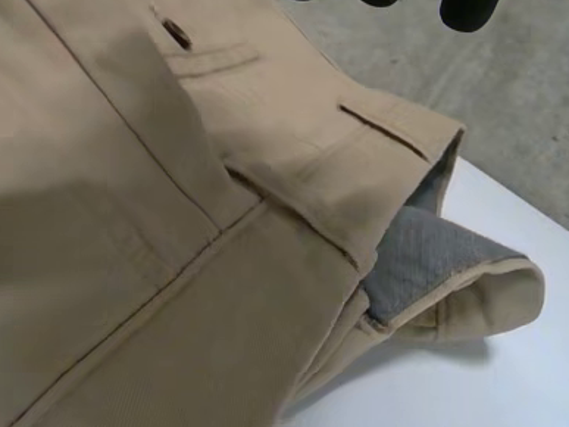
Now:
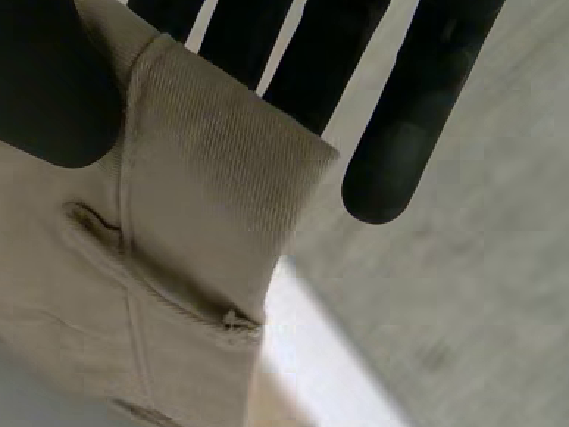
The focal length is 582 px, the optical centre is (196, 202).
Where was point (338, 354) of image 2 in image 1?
[543, 230]
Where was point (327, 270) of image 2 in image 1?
[492, 130]
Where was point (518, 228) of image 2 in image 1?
out of view
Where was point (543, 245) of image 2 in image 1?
out of view
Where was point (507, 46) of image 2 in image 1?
out of view
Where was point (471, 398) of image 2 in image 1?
out of view
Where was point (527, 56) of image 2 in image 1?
out of view
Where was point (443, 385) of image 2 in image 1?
out of view
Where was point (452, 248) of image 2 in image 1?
out of view
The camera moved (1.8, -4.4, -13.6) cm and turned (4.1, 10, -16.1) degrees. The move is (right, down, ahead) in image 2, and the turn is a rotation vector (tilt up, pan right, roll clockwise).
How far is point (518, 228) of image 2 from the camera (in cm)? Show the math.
Match in image 1: out of view, so can't triangulate
Depth by eye ≈ 59.0 cm
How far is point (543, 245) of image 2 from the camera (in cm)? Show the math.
Match in image 1: out of view, so can't triangulate
Depth by eye ≈ 57.8 cm
